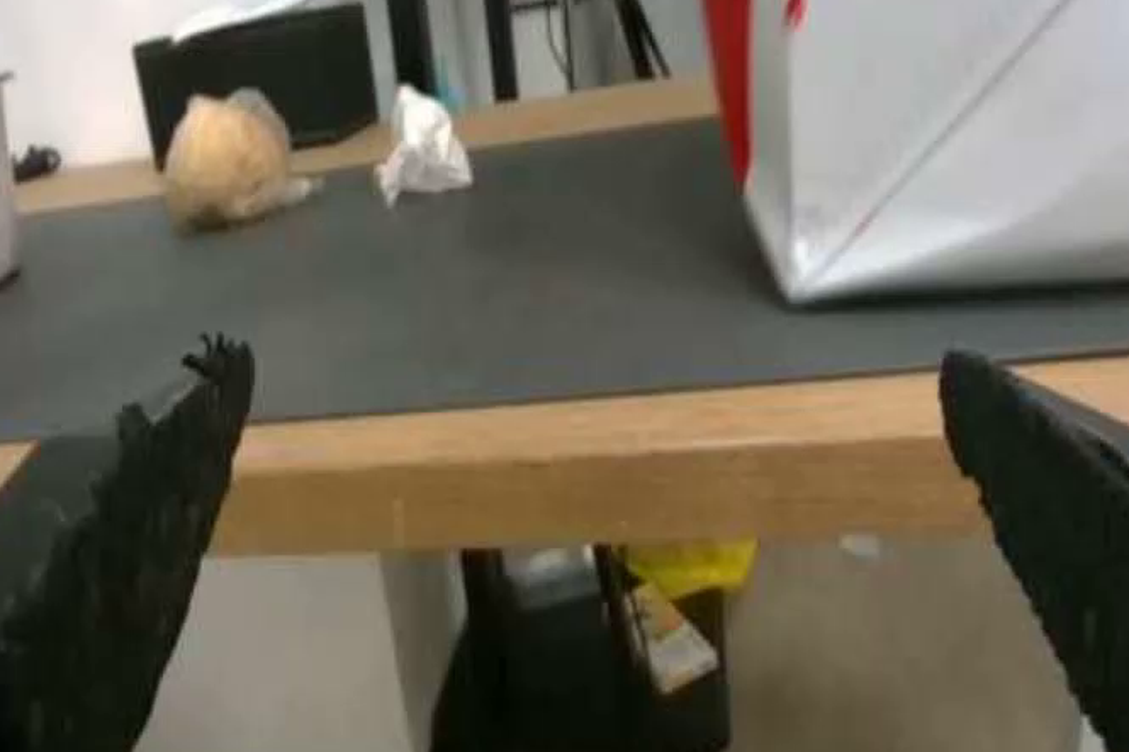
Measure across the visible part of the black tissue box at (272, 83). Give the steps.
Actual size ≈ 22.7 cm
Opposite edges: (142, 103), (371, 68)
Size in the image = sqrt((371 - 142)^2 + (103 - 68)^2) = 232 px
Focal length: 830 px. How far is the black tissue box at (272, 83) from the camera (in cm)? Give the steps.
Depth = focal length * actual size / size in the image = 830 * 22.7 / 232 = 81.2 cm
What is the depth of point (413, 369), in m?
0.298
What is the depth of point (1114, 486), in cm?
8.8
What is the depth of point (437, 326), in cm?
33.1
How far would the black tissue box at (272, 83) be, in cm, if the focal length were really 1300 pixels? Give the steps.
Depth = focal length * actual size / size in the image = 1300 * 22.7 / 232 = 127.2 cm
